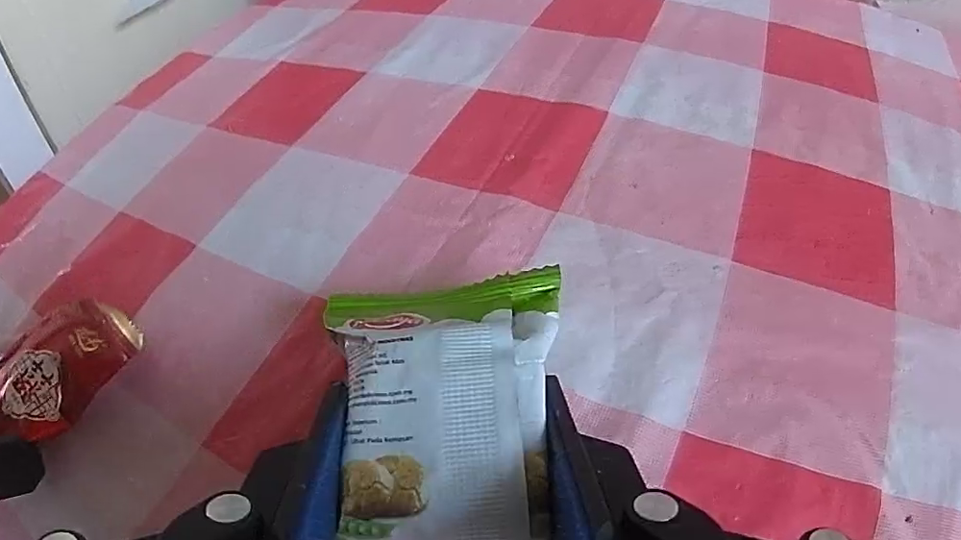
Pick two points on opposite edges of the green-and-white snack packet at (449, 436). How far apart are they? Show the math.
Actual size ≈ 3.6 cm
Edges: (346, 439), (544, 434)
Size in the image = sqrt((544 - 346)^2 + (439 - 434)^2) = 198 px
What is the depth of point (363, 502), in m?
0.098
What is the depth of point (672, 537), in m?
0.070
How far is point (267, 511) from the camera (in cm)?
7.9
